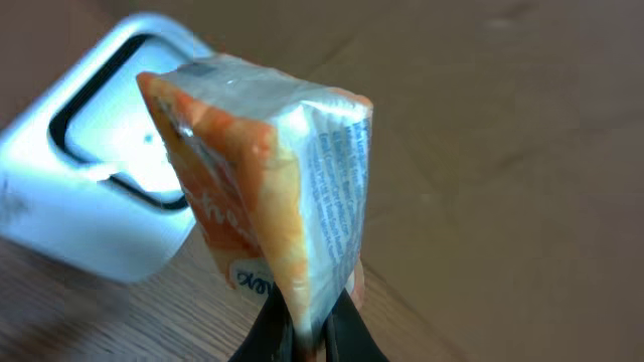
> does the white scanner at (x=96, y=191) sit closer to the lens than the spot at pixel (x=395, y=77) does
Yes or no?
yes
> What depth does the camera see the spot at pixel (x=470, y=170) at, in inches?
Roughly 10.1 in from the viewpoint.
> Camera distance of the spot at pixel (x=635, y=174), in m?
It's about 0.219 m away.
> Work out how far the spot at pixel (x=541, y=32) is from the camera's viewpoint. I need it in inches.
7.3 in from the camera.
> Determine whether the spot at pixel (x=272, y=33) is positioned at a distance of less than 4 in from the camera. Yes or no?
no
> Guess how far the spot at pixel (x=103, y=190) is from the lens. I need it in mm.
Roughly 150 mm from the viewpoint.
